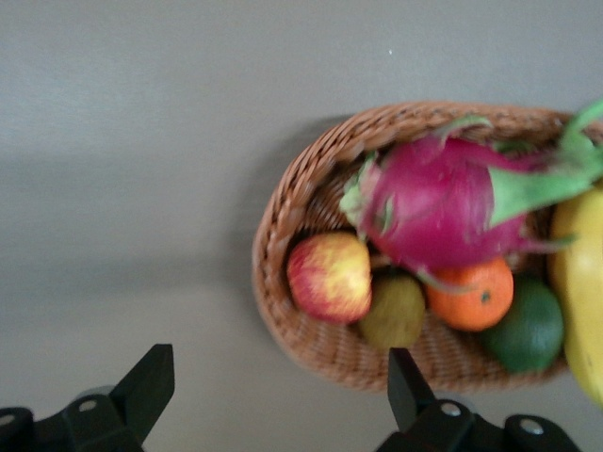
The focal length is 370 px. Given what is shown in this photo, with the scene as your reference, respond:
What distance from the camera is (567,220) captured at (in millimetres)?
279

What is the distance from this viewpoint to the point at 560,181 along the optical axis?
0.752ft

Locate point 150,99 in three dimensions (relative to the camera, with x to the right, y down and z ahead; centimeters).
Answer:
(-12.4, -10.5, 29.1)

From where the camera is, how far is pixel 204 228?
322 mm

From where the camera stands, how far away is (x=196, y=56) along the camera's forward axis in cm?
28.7

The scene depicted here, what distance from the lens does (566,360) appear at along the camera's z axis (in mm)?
303

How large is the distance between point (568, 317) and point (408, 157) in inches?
7.48

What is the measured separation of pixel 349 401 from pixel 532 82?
0.351 m

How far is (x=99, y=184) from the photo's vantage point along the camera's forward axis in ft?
0.995

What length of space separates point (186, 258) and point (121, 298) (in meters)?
0.071

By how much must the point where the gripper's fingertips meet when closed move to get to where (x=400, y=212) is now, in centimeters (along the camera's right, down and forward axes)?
(7.1, -7.3, 6.7)

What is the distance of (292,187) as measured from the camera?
10.06 inches

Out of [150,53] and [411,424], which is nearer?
[411,424]

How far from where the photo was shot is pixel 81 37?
0.276 metres

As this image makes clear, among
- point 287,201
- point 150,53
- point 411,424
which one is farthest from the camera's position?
point 150,53

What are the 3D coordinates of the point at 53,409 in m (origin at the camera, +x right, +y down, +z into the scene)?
(-0.243, 0.174, 0.351)

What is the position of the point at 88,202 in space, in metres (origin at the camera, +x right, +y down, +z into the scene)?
(-0.183, -0.023, 0.306)

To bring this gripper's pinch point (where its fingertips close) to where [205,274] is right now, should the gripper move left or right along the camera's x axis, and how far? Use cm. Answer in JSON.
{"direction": "left", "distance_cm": 7.9}

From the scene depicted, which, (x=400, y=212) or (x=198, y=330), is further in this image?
(x=198, y=330)

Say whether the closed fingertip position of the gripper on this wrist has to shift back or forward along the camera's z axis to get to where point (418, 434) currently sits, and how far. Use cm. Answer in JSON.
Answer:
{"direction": "back", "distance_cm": 7.5}

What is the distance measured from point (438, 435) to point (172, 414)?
0.347 metres

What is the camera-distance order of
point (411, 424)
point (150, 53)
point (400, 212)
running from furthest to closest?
point (150, 53) > point (400, 212) > point (411, 424)

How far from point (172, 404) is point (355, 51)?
37.0 centimetres

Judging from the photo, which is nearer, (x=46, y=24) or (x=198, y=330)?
(x=46, y=24)

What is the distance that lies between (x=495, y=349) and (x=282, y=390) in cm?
20.4

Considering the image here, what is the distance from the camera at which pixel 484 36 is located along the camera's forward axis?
0.304 metres

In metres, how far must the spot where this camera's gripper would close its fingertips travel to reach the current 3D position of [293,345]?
0.134
